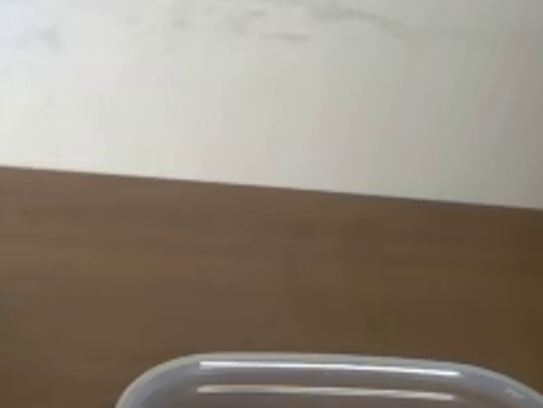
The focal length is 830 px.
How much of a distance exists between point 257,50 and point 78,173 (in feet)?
0.521

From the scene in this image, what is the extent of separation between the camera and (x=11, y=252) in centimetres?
49.8

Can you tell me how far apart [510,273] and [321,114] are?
0.175 metres

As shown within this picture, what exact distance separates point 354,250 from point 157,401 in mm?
293

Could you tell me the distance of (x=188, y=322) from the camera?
45.2 centimetres

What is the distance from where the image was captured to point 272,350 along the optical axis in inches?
17.29

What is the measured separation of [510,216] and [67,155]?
1.107ft

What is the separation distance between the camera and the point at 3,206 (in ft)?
1.807

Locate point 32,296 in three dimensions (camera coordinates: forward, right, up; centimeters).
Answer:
(45.5, -13.4, -5.2)

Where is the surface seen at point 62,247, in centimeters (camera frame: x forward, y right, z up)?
(51.0, -13.0, -2.7)

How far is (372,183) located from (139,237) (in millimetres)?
197

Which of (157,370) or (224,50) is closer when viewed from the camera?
(157,370)

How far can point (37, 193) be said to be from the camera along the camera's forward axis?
574 millimetres

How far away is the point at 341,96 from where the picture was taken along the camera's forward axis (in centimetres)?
61.3

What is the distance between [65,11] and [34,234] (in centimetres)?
15.7

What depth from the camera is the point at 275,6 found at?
22.92 inches

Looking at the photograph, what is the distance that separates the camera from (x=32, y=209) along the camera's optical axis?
21.75 inches

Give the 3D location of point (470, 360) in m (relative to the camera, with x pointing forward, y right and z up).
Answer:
(0.454, 0.108, -0.086)

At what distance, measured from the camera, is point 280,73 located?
0.601 meters
